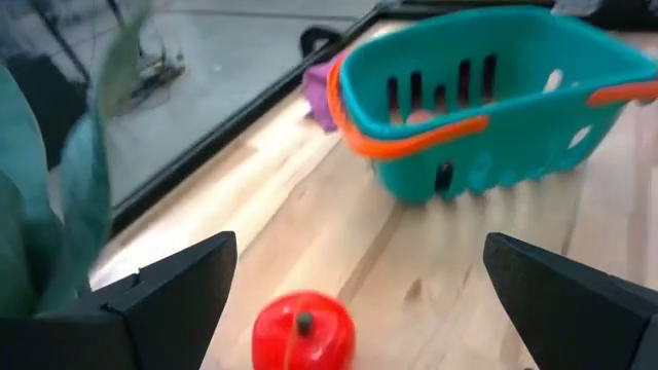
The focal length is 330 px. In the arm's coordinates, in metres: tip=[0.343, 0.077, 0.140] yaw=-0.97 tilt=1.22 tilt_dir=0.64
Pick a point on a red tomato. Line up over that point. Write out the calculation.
Red tomato: pixel (303, 331)
Spot straight below the gripper: below the picture
Error right in the picture ≈ -0.034 m
Error up in the picture ≈ 0.014 m
Picture right, in the arm's axes = (cos(yaw), sin(yaw)) = (cos(-0.97), sin(-0.97)) = (0.565, -0.825)
Picture up, in the arm's axes = (-sin(yaw), cos(yaw)) = (0.825, 0.565)
Move = error right × picture right + error up × picture up = -0.034 × (0.565, -0.825) + 0.014 × (0.825, 0.565) = (-0.008, 0.036) m
Goal = tip + move = (0.343, 0.077) + (-0.008, 0.036) = (0.335, 0.113) m
Length of the move = √((-0.008)² + 0.036²) = 0.037 m
Already lined up (within 0.02 m)? 0.037 ≥ 0.02, so no
